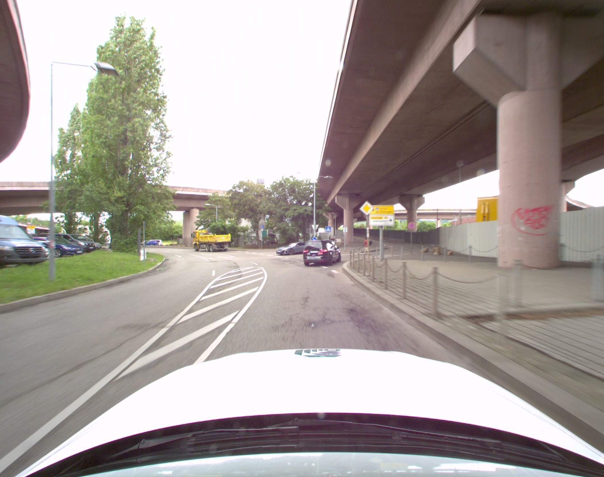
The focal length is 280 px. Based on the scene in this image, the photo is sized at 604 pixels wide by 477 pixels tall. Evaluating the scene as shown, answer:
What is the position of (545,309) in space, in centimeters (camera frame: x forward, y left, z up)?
(492, -445, -127)

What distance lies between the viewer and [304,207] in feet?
147

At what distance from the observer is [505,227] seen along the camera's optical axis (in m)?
11.0

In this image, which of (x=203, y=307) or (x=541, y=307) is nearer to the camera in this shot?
(x=541, y=307)

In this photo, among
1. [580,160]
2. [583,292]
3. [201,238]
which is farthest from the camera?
[201,238]

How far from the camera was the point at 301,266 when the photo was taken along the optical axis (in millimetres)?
18205

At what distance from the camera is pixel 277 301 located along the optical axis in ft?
24.8

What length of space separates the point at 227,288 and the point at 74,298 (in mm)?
4588

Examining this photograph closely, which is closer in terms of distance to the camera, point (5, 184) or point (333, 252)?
point (333, 252)

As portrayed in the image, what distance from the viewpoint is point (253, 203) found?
44732 millimetres

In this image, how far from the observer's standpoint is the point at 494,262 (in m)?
13.8

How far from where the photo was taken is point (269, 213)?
48364 millimetres

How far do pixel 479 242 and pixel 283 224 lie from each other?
30.8 meters

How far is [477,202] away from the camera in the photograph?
852 inches

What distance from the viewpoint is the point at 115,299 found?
8.77 meters

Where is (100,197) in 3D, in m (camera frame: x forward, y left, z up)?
(31.58, 21.92, 4.34)

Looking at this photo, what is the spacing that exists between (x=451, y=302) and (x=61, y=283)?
12729 mm

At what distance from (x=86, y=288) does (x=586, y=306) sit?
14256mm

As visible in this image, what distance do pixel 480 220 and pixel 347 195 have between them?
131 feet

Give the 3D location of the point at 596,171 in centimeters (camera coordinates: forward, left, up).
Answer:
(3484, -3812, 863)

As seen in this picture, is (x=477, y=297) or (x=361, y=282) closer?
(x=477, y=297)

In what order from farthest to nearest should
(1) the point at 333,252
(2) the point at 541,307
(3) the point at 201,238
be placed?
(3) the point at 201,238
(1) the point at 333,252
(2) the point at 541,307

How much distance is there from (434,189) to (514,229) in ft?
149
